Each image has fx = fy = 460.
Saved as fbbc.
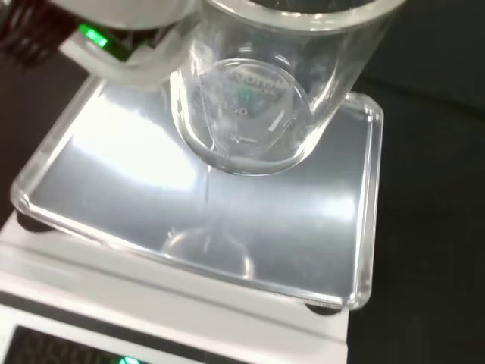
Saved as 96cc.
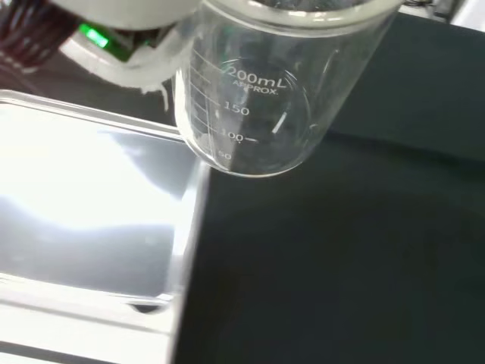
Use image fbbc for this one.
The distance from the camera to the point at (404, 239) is 34.3 centimetres.
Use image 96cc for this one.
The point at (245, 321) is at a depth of 36.5 centimetres.
